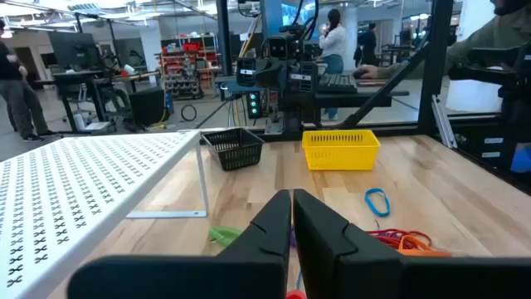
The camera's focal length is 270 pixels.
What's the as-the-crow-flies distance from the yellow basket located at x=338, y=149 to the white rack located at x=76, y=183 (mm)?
429 millimeters

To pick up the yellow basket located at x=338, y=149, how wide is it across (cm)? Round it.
14 centimeters

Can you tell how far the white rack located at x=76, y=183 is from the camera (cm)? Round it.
25 centimeters

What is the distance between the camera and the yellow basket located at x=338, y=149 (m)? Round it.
0.54 meters

